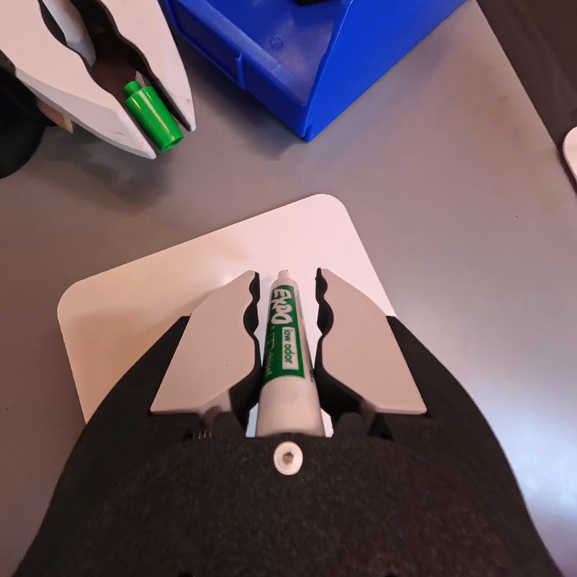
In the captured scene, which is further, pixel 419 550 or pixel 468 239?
pixel 468 239

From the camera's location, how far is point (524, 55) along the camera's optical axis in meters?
0.241

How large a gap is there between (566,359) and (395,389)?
22.2 centimetres

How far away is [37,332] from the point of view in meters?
0.173

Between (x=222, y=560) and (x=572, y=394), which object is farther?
(x=572, y=394)

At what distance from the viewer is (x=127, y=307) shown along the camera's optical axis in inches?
7.00

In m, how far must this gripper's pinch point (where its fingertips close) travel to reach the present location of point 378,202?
0.117

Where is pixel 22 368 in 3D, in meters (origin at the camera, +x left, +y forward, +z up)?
(0.185, 0.168, -0.055)

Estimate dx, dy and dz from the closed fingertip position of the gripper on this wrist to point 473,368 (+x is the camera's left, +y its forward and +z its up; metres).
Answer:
(-0.140, 0.038, -0.068)

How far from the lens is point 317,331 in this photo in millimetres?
181

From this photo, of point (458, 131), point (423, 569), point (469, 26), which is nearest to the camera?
point (423, 569)

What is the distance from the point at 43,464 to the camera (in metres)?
0.158

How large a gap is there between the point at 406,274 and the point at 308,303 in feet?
0.271

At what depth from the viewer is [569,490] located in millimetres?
170

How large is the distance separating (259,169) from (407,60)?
0.609 feet

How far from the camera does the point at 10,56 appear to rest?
3.97 inches

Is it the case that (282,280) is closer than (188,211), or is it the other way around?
(282,280)

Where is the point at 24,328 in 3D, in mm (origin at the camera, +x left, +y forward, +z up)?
(188, 173, -28)

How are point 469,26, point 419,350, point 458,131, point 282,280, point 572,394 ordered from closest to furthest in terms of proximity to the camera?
1. point 419,350
2. point 282,280
3. point 572,394
4. point 458,131
5. point 469,26

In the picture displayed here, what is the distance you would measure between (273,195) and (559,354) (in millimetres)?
257

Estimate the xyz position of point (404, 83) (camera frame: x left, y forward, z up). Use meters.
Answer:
(-0.109, 0.228, 0.193)

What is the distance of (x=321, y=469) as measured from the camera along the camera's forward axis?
1.89 inches

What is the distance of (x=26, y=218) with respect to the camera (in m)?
0.188

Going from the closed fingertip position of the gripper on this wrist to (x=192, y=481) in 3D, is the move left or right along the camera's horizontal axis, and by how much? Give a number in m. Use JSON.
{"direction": "left", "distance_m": 0.018}

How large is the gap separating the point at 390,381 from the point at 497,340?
0.178m

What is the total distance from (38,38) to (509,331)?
0.324 m

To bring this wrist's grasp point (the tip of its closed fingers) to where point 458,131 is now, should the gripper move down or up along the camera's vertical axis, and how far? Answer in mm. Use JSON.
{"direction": "up", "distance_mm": 135}
